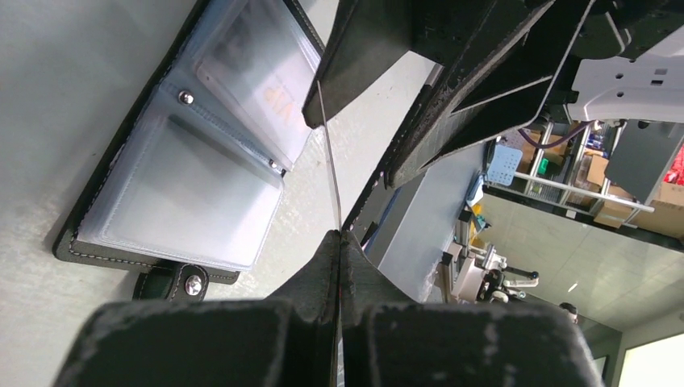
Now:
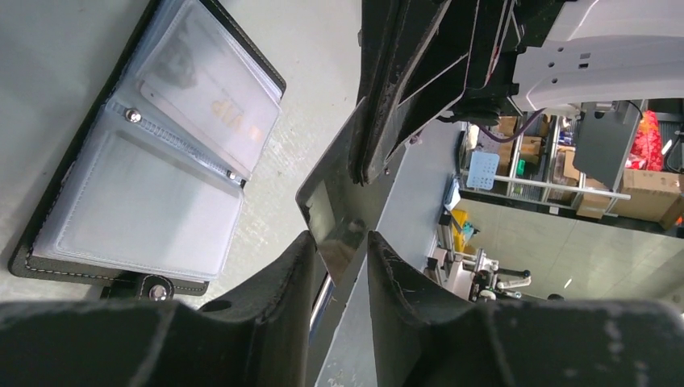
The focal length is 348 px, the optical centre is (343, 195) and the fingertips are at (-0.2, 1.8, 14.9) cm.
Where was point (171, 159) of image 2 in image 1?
[218, 145]
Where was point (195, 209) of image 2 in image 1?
[237, 198]
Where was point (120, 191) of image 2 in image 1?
[167, 178]
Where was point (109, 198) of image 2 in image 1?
[156, 185]
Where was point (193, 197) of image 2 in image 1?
[236, 186]
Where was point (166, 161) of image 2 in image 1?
[213, 148]
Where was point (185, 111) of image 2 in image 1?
[237, 97]
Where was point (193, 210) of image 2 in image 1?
[234, 200]
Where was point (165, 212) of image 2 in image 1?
[208, 201]
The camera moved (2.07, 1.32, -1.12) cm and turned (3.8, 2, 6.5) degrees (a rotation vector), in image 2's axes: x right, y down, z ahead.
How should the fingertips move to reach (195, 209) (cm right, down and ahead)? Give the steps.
Same point in image 1: (237, 198)
Lens distortion: small
With the camera's turn undone = (237, 198) rotated by (-3.8, -2, -6.5) degrees = (226, 234)
Disparity in x = 226 − 195 = 31 px
Pixels from centre = 226 − 343 = -117 px
Depth = (focal length × move right − pixels from centre × move ahead) / disparity = (348 × 2.07 − (-117) × (-1.12)) / 31 = (720.36 − 131.04) / 31 = 589.32 / 31 = 19.0 cm
Right of the camera = (x − centre x) × depth / focal length = (195 − 343) × 19.0 / 348 = -8.1 cm
Down from the camera = (y − centre y) × depth / focal length = (209 − 195) × 19.0 / 348 = 0.8 cm
Offset = (right, down, depth) − fingertips = (-8.1, 0.8, 19.0) − (-0.2, 1.8, 14.9) = (-7.9, -1.0, 4.1) cm
Between the fingers? no
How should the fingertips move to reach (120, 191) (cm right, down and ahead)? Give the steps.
Same point in image 1: (167, 178)
Lens distortion: small
With the camera's turn undone = (167, 178) rotated by (-3.8, -2, -6.5) degrees = (152, 222)
Disparity in x = 152 − 120 = 32 px
Pixels from centre = 152 − 343 = -191 px
Depth = (focal length × move right − pixels from centre × move ahead) / disparity = (348 × 2.07 − (-191) × (-1.12)) / 32 = (720.36 − 213.92) / 32 = 506.44 / 32 = 15.8 cm
Right of the camera ≈ -10.3 cm
Down from the camera ≈ -0.2 cm
Offset = (right, down, depth) − fingertips = (-10.3, -0.2, 15.8) − (-0.2, 1.8, 14.9) = (-10.1, -2.0, 0.9) cm
Between the fingers? no
